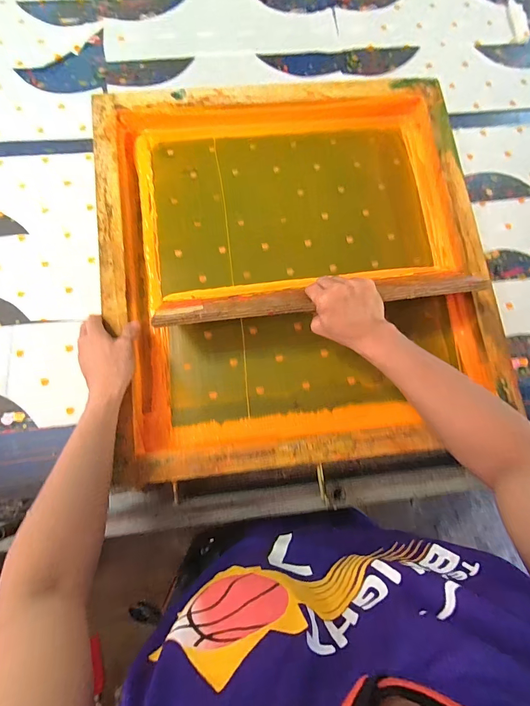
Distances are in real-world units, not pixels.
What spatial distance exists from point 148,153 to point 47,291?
30.6cm

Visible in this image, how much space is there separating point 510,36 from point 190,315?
2.935 feet

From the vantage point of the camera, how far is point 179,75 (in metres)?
0.67

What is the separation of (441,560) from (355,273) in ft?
1.41

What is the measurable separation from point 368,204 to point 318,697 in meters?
0.66

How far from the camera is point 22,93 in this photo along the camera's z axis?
0.64 metres

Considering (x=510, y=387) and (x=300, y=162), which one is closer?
(x=510, y=387)

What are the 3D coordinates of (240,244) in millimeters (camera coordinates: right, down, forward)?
(-44, -192, 605)

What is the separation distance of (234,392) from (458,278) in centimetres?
39.1

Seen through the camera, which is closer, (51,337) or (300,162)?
(51,337)

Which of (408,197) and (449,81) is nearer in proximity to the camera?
(408,197)

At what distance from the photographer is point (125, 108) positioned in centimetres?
59.2

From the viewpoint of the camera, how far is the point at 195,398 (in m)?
0.54

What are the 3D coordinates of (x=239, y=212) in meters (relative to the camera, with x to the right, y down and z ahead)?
(-0.047, -0.253, 0.615)

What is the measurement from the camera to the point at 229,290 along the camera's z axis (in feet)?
1.85

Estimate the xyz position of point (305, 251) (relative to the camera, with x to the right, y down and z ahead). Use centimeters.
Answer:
(7.0, -18.0, 60.5)

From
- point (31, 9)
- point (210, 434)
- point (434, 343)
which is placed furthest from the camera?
point (31, 9)

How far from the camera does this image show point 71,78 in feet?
2.14

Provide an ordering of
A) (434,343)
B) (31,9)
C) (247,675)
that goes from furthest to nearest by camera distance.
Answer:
(31,9) → (434,343) → (247,675)

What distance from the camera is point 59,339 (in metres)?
0.54

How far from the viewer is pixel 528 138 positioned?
26.35 inches

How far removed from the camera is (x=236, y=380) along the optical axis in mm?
553

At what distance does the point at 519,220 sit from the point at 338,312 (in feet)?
1.46
